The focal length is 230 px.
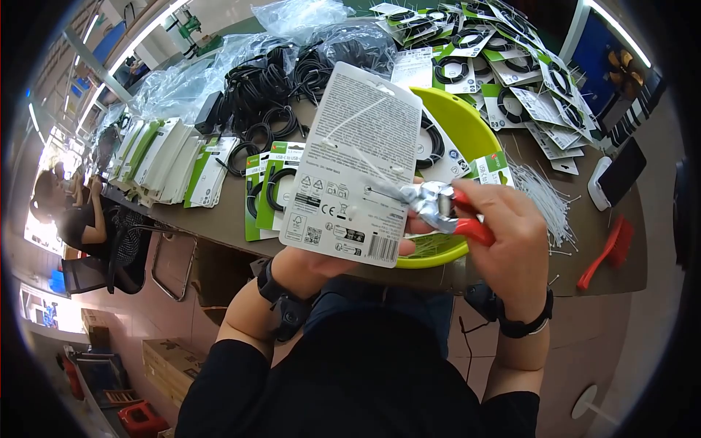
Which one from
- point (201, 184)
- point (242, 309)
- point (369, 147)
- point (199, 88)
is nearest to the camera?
point (369, 147)

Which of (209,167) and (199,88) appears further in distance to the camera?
(199,88)

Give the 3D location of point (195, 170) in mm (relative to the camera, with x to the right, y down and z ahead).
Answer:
(-394, -113, 470)

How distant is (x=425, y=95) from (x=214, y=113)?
529mm

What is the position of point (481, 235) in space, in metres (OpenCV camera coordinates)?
(0.103, 0.017, 0.152)

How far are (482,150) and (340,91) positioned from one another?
0.245 m

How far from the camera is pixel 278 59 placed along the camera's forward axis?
462 mm

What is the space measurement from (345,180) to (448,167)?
17.0 cm

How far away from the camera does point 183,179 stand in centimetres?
44.0

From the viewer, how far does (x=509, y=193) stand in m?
0.144

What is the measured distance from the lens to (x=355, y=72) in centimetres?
18.9

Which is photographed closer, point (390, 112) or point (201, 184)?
point (390, 112)

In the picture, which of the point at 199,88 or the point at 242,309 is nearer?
the point at 242,309

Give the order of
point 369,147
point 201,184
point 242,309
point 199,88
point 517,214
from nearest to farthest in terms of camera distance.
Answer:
point 517,214 → point 369,147 → point 242,309 → point 201,184 → point 199,88

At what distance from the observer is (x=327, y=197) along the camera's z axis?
6.68 inches

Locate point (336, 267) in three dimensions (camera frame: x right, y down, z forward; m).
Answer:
(-0.012, 0.051, 0.208)

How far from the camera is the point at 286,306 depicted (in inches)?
7.63

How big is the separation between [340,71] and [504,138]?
38.5cm

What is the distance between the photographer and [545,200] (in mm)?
300

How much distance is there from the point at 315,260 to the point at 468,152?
0.289m

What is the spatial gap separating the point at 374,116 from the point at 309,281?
0.170 metres

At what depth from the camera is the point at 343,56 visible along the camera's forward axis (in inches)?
17.50

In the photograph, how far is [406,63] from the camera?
444 mm
